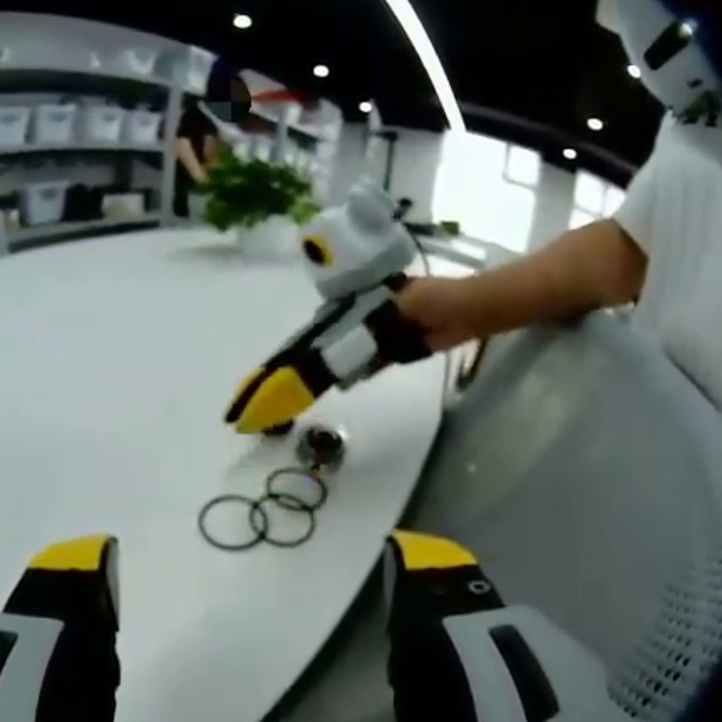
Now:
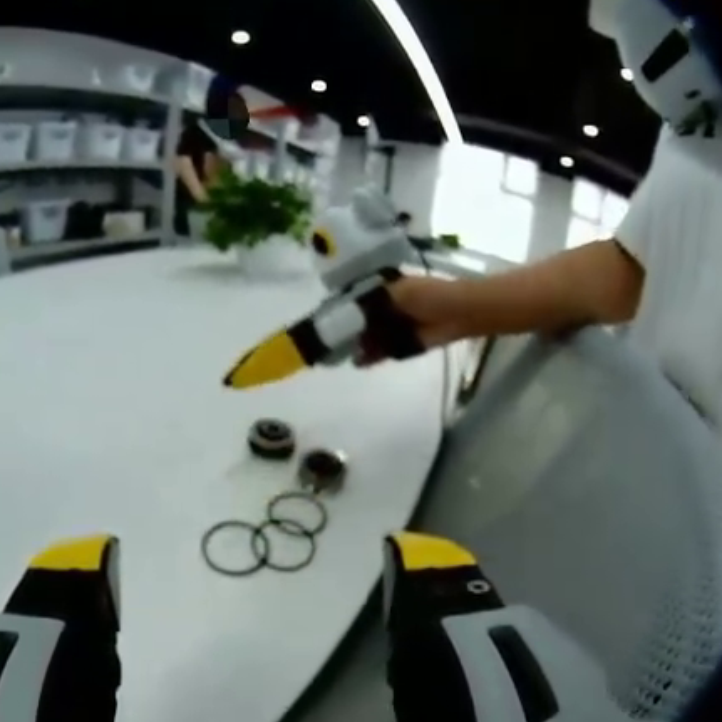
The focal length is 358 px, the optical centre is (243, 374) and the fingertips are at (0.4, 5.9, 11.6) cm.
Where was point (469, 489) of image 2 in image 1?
[468, 476]
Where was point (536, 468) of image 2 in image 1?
[535, 451]
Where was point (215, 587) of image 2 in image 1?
[211, 562]
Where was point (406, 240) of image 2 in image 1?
[407, 235]
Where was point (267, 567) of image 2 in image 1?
[265, 541]
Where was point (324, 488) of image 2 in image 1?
[323, 463]
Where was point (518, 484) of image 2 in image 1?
[517, 466]
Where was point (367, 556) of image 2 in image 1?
[366, 532]
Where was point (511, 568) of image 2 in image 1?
[509, 553]
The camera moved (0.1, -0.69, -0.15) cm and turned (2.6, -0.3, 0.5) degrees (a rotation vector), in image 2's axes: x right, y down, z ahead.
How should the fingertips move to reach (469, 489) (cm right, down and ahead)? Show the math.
In image 1: (468, 476)
Lens distortion: too large to triangulate
Depth by eye: about 27.3 cm
Right of the camera: about 21.1 cm
Down from the camera: about 10.8 cm
Offset = (right, down, depth) - fingertips = (21.1, 10.8, 27.3) - (0.4, 5.9, 11.6) = (20.7, 4.9, 15.7) cm
If I closed now, would that point be between the fingertips? no
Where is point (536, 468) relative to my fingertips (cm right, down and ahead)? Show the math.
In image 1: (535, 451)
Lens distortion: too large to triangulate
Depth by eye: about 20.4 cm
Right of the camera: about 23.0 cm
Down from the camera: about 7.4 cm
Offset = (right, down, depth) - fingertips = (23.0, 7.4, 20.4) - (0.4, 5.9, 11.6) = (22.6, 1.5, 8.8) cm
If I closed now, would that point be between the fingertips? no
